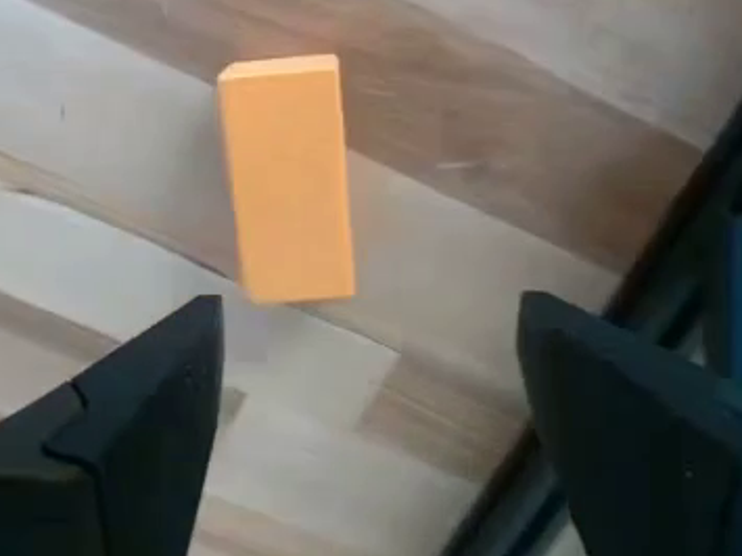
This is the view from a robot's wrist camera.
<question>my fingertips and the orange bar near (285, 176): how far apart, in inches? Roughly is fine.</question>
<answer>3 in</answer>
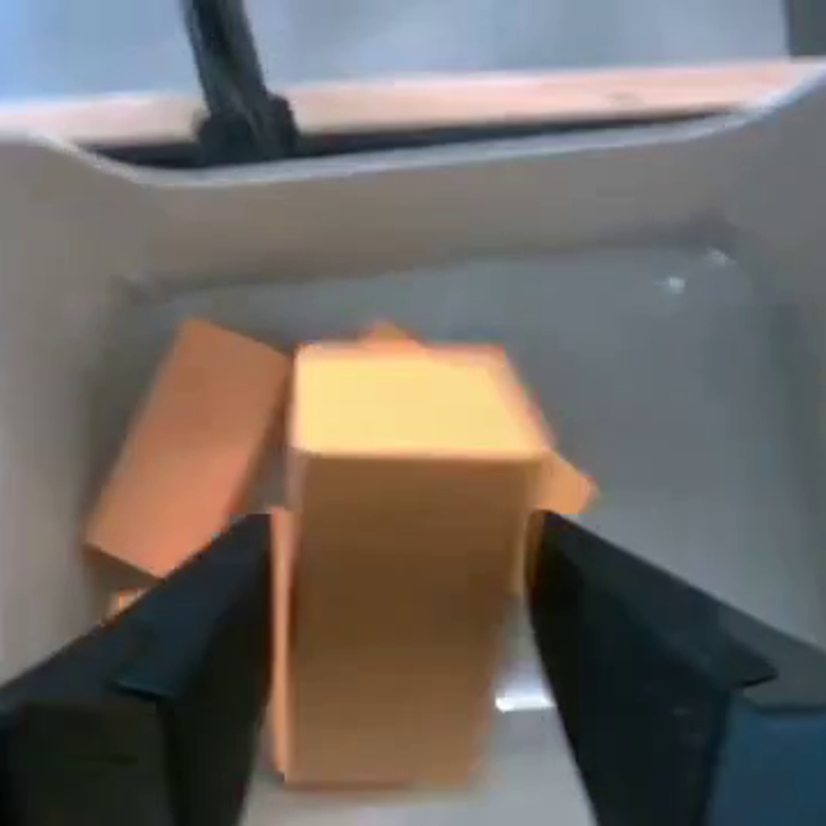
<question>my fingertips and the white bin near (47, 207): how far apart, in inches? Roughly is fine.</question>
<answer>4 in</answer>
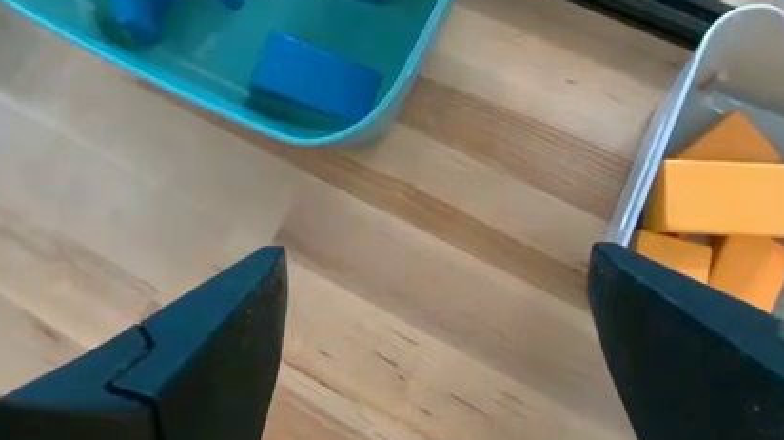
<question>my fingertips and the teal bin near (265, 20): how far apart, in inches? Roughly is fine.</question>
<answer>10 in</answer>
